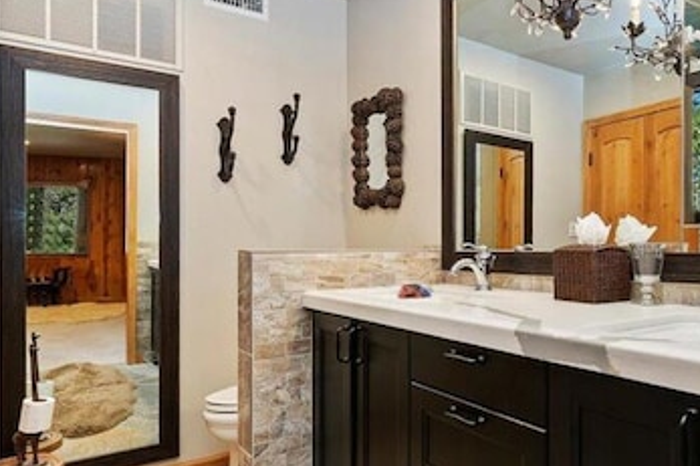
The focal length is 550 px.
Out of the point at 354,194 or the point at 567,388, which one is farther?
the point at 354,194

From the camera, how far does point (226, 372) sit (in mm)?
2991

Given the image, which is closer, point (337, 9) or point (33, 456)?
point (33, 456)

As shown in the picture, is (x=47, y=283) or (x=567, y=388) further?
(x=47, y=283)

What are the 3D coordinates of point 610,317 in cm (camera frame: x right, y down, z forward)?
(64, 21, 124)

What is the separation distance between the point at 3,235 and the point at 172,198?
66cm

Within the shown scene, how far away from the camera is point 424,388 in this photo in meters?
1.41

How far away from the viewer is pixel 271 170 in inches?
124

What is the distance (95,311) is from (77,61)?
3.72 feet

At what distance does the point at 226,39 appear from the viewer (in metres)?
3.06

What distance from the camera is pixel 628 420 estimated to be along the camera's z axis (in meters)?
0.86

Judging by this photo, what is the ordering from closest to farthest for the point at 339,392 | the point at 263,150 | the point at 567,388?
the point at 567,388
the point at 339,392
the point at 263,150

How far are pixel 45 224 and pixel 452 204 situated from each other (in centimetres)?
178

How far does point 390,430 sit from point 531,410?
595 mm

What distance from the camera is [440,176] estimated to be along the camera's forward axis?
8.07 feet

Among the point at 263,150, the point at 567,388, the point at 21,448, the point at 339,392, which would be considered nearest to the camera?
the point at 567,388

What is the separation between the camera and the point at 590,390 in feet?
3.05

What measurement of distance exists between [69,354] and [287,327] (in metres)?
1.24

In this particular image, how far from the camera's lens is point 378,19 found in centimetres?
302

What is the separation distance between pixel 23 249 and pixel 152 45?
1086 millimetres

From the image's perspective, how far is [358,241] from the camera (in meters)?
3.20

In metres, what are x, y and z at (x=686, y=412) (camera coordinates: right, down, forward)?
(0.53, 0.28, 0.76)

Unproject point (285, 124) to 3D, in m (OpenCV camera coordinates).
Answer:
(-0.31, -0.59, 3.14)
